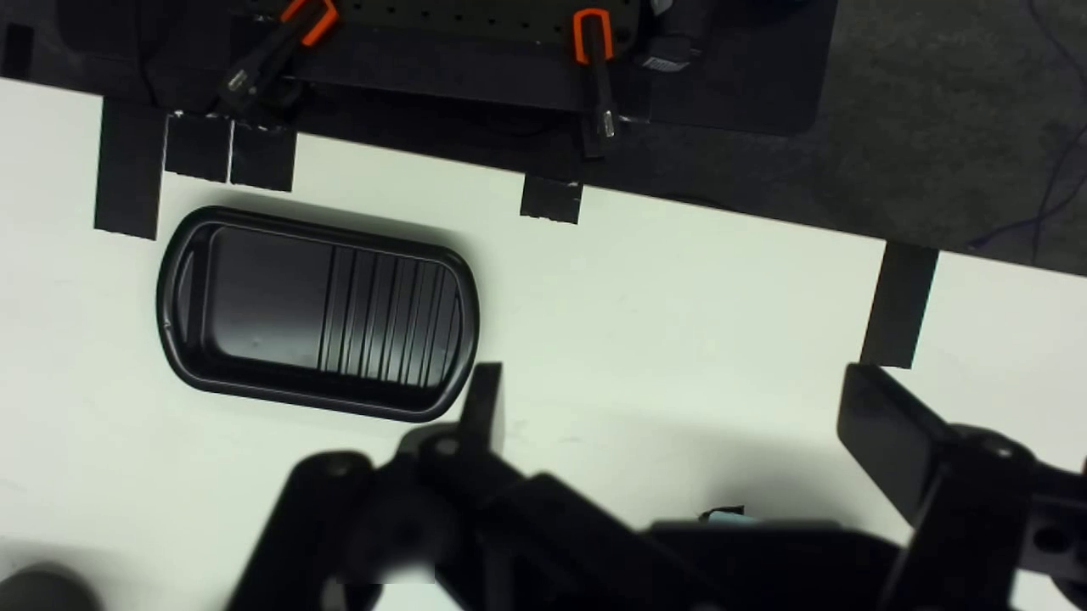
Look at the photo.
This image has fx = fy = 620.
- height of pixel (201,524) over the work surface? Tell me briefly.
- It's 0 mm up.
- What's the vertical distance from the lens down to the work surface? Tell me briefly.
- The camera is at 535 mm.
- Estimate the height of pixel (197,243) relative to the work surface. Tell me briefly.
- Its height is 16 mm.
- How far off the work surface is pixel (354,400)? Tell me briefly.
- It's 26 mm up.
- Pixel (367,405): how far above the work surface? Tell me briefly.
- Its height is 27 mm.
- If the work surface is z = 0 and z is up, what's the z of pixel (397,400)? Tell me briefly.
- Its height is 19 mm.
